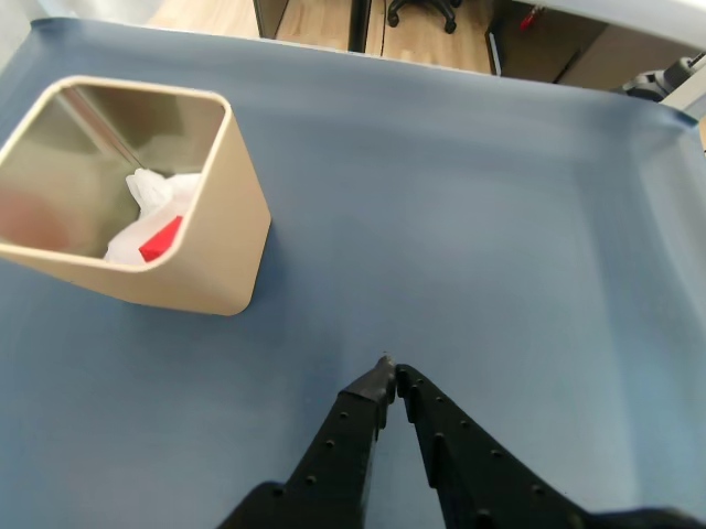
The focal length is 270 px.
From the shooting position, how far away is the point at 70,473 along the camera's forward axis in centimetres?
15.9

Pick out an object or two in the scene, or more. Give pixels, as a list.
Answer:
- red cube (161, 240)
- beige box (214, 222)
- white paper (148, 198)
- wooden floor (320, 17)

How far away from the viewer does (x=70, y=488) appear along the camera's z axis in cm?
15.7
